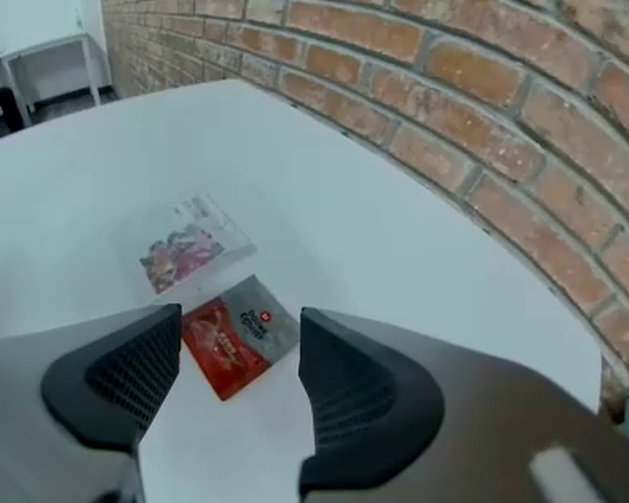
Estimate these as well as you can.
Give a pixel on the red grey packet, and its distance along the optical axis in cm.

235,345, 15.2 cm

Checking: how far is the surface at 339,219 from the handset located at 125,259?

I can't find the handset in this picture.

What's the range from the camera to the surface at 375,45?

25.3 cm from the camera.

